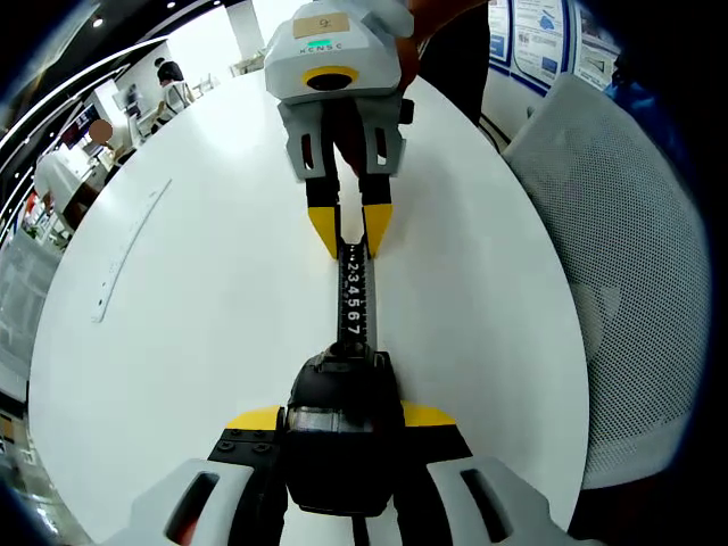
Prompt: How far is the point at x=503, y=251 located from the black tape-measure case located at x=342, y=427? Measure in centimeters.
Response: Roughly 21.0 cm

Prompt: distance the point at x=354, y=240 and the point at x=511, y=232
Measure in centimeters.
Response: Roughly 16.4 cm

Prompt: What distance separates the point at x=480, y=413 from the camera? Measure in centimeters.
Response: Roughly 13.9 cm

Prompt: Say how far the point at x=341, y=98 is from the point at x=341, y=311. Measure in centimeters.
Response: Roughly 15.8 cm

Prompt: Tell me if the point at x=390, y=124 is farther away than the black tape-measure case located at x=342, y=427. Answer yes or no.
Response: Yes

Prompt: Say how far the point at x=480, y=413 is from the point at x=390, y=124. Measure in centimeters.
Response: Roughly 21.3 cm

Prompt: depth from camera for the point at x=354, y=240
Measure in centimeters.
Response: Roughly 21.8 cm

